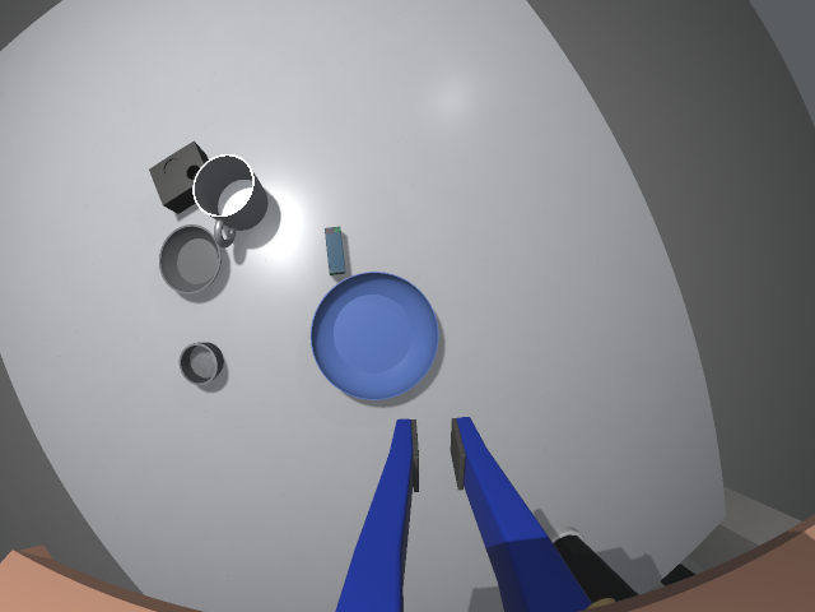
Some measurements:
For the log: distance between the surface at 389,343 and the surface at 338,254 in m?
0.13
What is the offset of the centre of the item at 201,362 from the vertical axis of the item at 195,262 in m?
0.13
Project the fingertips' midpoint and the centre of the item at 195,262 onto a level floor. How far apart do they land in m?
0.24
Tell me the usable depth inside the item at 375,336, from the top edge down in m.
0.04
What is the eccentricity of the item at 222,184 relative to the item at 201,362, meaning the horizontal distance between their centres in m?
0.21
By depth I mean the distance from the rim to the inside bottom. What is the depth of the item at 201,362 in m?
0.03
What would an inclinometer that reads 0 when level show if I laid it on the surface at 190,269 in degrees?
0
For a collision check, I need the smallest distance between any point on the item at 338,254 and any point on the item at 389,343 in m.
0.01
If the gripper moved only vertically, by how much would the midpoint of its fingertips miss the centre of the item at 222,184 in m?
0.24
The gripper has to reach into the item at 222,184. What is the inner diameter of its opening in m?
0.07
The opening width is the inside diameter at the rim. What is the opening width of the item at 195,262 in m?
0.08
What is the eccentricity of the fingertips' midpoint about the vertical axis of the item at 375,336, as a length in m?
0.01
